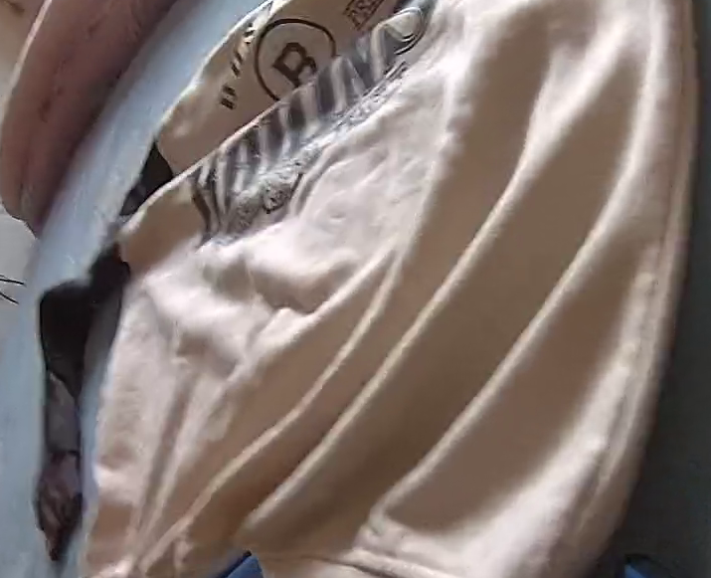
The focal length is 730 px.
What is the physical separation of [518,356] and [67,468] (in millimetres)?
463

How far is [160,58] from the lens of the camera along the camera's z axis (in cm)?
95.9

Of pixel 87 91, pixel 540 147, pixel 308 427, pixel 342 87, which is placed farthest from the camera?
pixel 87 91

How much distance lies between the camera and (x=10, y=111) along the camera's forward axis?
1403 mm

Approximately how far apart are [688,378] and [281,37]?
13.55 inches

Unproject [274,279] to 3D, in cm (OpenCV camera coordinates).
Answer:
(-3.6, -0.5, 33.2)

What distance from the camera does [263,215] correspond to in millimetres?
394

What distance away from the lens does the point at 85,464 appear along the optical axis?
1.782 ft

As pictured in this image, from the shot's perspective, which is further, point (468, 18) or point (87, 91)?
point (87, 91)

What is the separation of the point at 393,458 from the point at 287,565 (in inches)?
2.41

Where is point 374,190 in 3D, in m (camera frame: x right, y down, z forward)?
(0.007, -0.041, 0.305)

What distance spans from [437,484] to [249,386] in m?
0.115

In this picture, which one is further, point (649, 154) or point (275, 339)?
point (275, 339)

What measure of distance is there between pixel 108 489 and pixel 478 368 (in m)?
0.299

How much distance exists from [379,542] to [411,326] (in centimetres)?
6.8

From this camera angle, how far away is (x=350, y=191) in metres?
0.321

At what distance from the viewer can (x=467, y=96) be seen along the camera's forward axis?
25.3 centimetres

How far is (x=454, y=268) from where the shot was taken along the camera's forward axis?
0.713 ft

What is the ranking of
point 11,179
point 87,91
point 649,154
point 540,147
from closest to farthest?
point 649,154 < point 540,147 < point 87,91 < point 11,179

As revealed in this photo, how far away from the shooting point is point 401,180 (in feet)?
0.958

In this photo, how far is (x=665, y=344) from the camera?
16.3 centimetres

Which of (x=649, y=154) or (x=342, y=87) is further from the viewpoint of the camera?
(x=342, y=87)

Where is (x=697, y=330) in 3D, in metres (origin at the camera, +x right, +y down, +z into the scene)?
(0.080, 0.008, 0.162)
